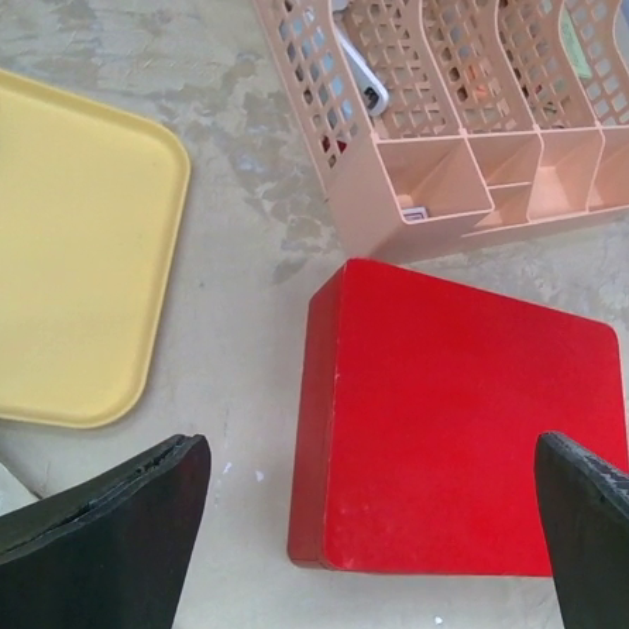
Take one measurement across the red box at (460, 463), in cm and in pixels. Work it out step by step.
True size ≈ 19.5 cm
Edges: (451, 572), (476, 290)
Apparent size = √((476 - 451)² + (572 - 290)²) = 283 px
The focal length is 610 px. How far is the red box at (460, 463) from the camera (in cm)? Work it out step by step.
Distance = focal length × true size / apparent size = 610 × 19.5 / 283 = 42.0 cm
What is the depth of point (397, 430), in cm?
38.0
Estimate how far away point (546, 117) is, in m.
0.592
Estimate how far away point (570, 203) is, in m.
0.587
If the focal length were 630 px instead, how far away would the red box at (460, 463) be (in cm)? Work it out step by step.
Distance = focal length × true size / apparent size = 630 × 19.5 / 283 = 43.4 cm
